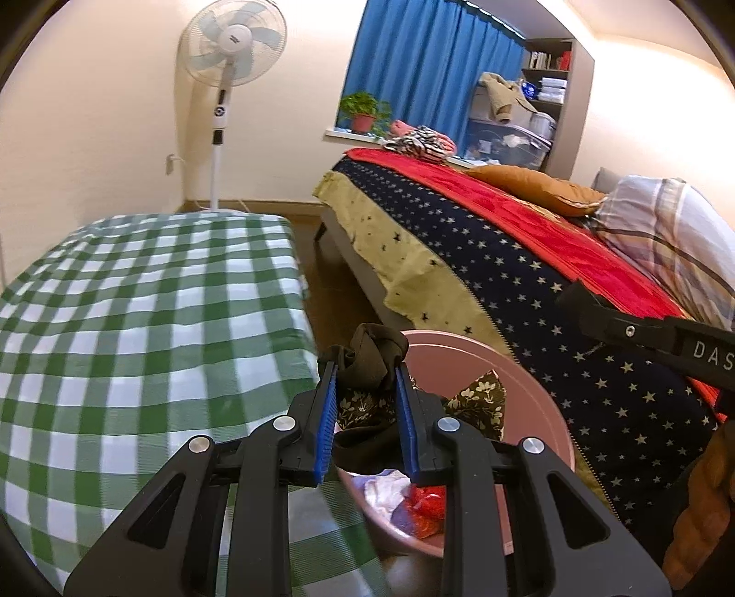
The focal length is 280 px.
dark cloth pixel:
375,356
